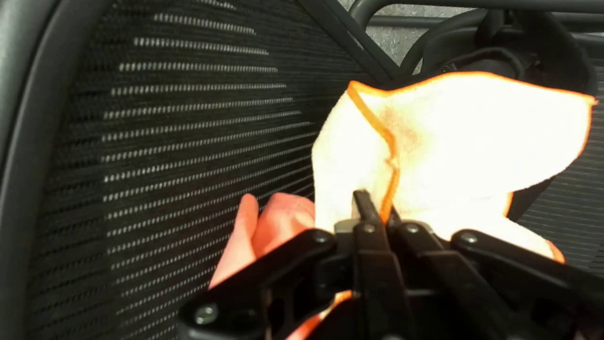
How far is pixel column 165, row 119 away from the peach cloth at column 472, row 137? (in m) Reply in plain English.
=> As the crow flies, pixel column 165, row 119 to the peach cloth at column 472, row 137 is 0.167 m.
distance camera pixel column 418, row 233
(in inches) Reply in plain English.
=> Pixel column 418, row 233 is at a depth of 4.9 in.
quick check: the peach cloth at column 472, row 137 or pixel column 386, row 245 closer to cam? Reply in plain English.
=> Between the peach cloth at column 472, row 137 and pixel column 386, row 245, the lens is nearest to pixel column 386, row 245.
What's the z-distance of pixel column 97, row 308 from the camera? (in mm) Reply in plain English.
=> The range from the camera to pixel column 97, row 308 is 172 mm.
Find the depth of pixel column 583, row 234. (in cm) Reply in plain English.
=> In this image, the depth of pixel column 583, row 234 is roughly 59.8 cm.
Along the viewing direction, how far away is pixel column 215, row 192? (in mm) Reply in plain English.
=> The camera sees pixel column 215, row 192 at a depth of 205 mm.
